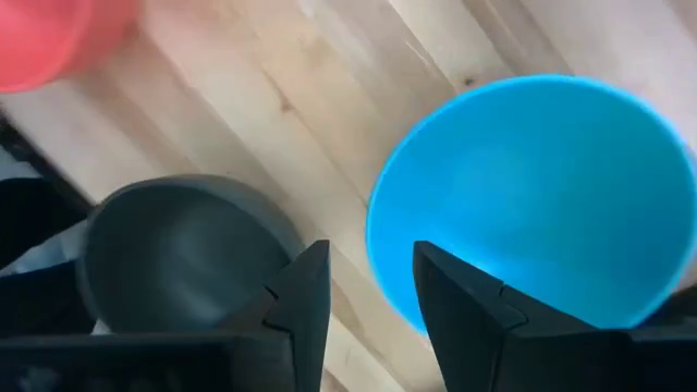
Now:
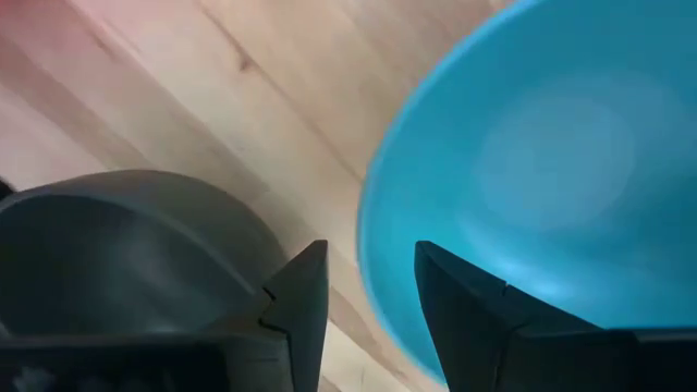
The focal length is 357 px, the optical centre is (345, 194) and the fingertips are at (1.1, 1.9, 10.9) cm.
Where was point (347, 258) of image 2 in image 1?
[346, 254]
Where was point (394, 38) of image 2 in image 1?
[389, 100]
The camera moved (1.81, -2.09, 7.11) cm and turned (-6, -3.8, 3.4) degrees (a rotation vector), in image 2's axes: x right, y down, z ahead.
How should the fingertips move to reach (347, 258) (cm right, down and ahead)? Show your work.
Same point in image 1: (346, 254)
Lens distortion: small
With the camera's turn undone = (346, 254) rotated by (6, 3.8, -3.4) degrees = (372, 215)
Disparity in y = 215 − 258 = -43 px
Pixels from centre = 215 − 194 = 21 px
Depth = (focal length × move down − pixels from centre × move ahead) / disparity = (357 × (-2.09) − 21 × 7.11) / (-43) = (-746.13 − 149.31) / (-43) = -895.44 / (-43) = 20.8 cm
Right of the camera = (x − centre x) × depth / focal length = (347 − 345) × 20.8 / 357 = 0.1 cm
Down from the camera = (y − centre y) × depth / focal length = (258 − 194) × 20.8 / 357 = 3.7 cm
From the fingertips = (right, down, depth) − fingertips = (0.1, 3.7, 20.8) − (1.1, 1.9, 10.9) = (-1.0, 1.8, 9.9) cm
Would closing now pinch that exact spot? no
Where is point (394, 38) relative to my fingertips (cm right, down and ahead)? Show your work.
Same point in image 1: (389, 100)
Lens distortion: small
With the camera's turn undone = (389, 100) rotated by (6, 3.8, -3.4) degrees = (408, 54)
Disparity in y = 54 − 38 = 16 px
Pixels from centre = 54 − 194 = -140 px
Depth = (focal length × move down − pixels from centre × move ahead) / disparity = (357 × (-2.09) − (-140) × 7.11) / 16 = (-746.13 − (-995.4)) / 16 = 249.27 / 16 = 15.6 cm
Right of the camera = (x − centre x) × depth / focal length = (394 − 345) × 15.6 / 357 = 2.1 cm
Down from the camera = (y − centre y) × depth / focal length = (38 − 194) × 15.6 / 357 = -6.8 cm
From the fingertips = (right, down, depth) − fingertips = (2.1, -6.8, 15.6) − (1.1, 1.9, 10.9) = (1.0, -8.7, 4.7) cm
Would closing now pinch that exact spot? no
